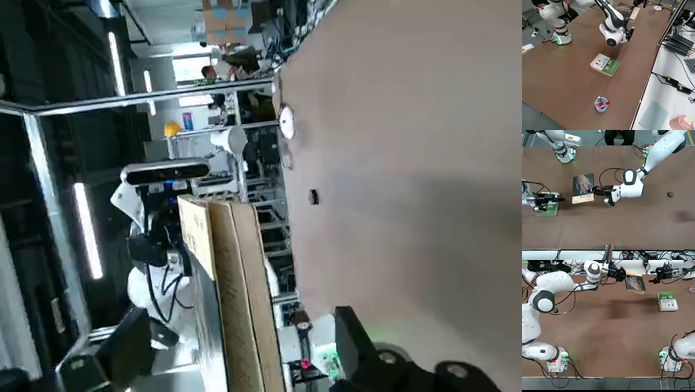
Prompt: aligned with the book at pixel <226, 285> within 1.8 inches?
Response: Yes.

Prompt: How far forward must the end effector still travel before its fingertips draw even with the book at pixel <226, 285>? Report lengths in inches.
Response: Approximately 3 inches.

